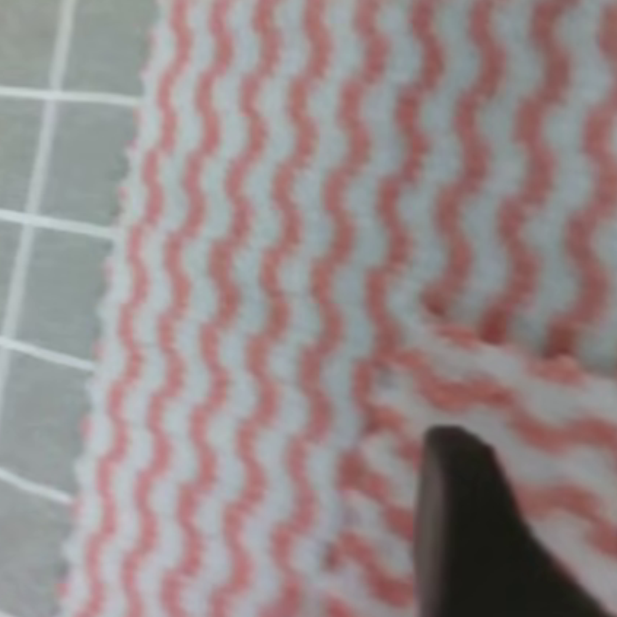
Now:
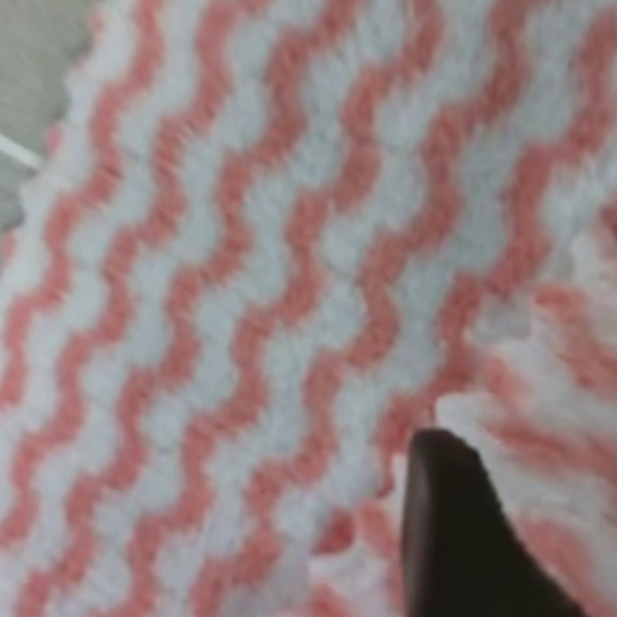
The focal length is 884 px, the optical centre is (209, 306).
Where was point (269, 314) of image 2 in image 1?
[250, 422]
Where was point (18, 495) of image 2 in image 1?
[125, 599]
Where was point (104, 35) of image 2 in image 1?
[116, 281]
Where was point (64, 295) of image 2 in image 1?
[126, 450]
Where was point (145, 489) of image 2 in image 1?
[203, 568]
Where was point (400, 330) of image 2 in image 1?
[329, 407]
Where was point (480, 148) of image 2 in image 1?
[342, 280]
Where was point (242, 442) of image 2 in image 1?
[255, 514]
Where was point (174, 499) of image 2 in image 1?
[223, 569]
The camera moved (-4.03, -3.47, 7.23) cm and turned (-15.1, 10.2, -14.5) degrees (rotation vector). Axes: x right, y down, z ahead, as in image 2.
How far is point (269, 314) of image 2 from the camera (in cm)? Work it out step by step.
In image 1: (250, 422)
Lens distortion: small
Corrected for the turn = (250, 422) rotated by (15.1, -10.2, 14.5) degrees = (92, 176)
Shift in x = 92 - 269 = -177 px
Pixels from centre = 92 - 209 = -117 px
Depth = (focal length * move right - pixels from centre * move ahead) / shift = (884 * (-4.03) - (-117) * 7.23) / (-177) = (-3562.52 - (-845.91)) / (-177) = -2716.61 / (-177) = 15.3 cm
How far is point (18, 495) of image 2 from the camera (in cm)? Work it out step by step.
In image 1: (125, 599)
Lens distortion: small
Corrected for the turn = (125, 599) rotated by (15.1, -10.2, 14.5) degrees = (-72, 315)
Shift in y = 315 - 495 = -180 px
Pixels from centre = 315 - 306 = 9 px
Depth = (focal length * move down - pixels from centre * move ahead) / shift = (884 * (-3.47) - 9 * 7.23) / (-180) = (-3067.48 - 65.07) / (-180) = -3132.55 / (-180) = 17.4 cm
